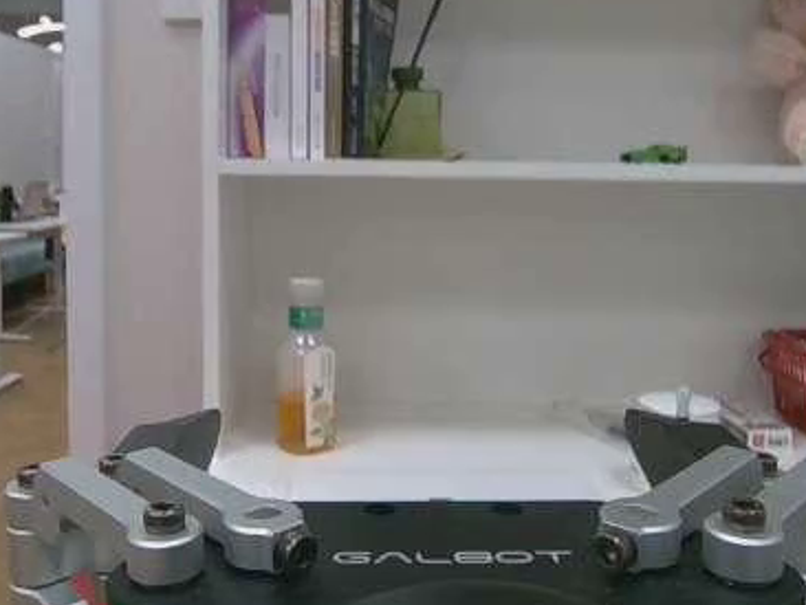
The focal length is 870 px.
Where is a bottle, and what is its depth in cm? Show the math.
Position in the image: (305, 359)
Edges: (306, 278), (306, 454)
Span in the image = 454 - 278 = 176 px
Real span ≈ 20.7 cm
Distance from the camera = focal length × real span / span in the image = 870 × 20.7 / 176 = 102.3 cm
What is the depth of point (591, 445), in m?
1.07
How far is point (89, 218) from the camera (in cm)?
122.7
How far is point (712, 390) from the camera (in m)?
1.24
